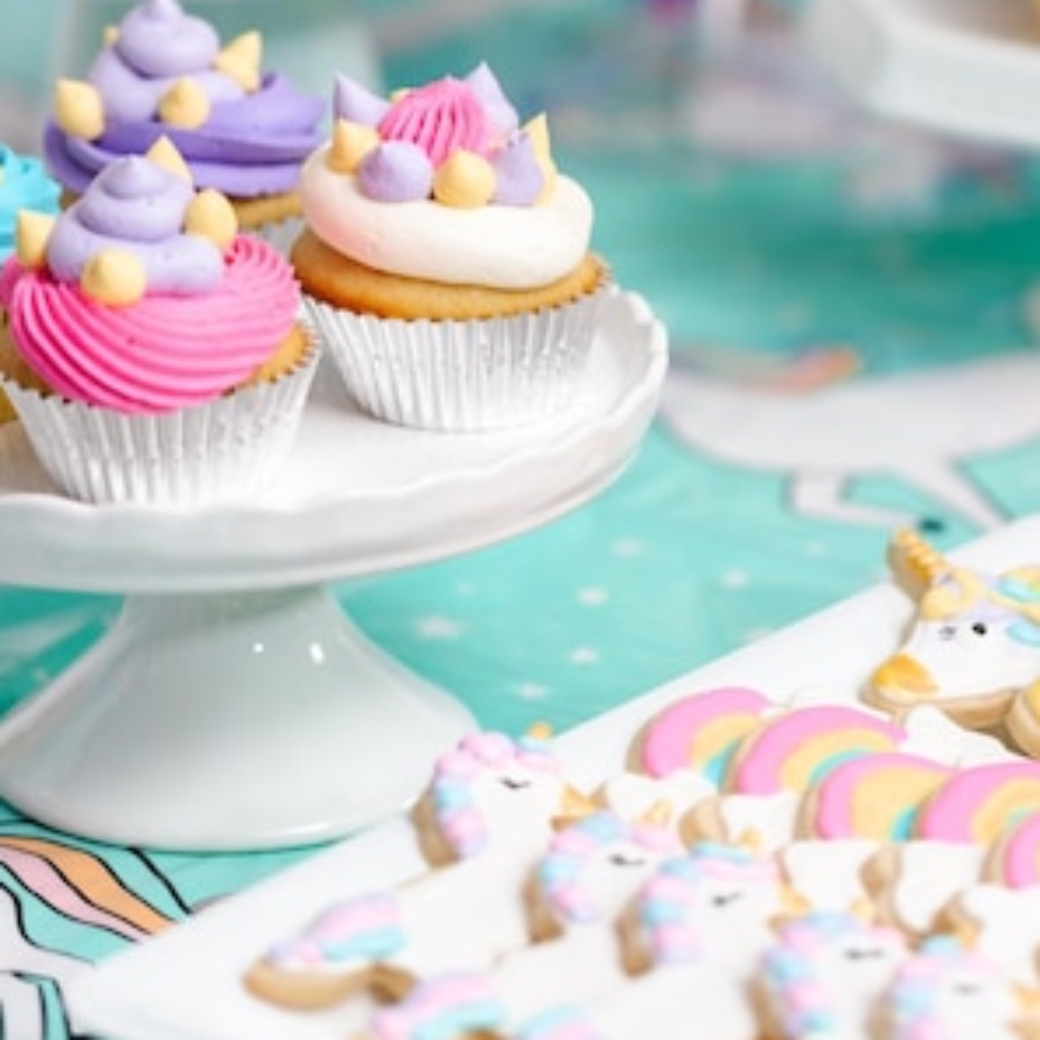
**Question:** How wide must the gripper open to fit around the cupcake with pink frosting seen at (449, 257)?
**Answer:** 2.5 in

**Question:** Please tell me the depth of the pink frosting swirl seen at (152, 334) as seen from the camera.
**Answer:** 45.8 in

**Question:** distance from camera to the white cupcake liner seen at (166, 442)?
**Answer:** 46.1 in

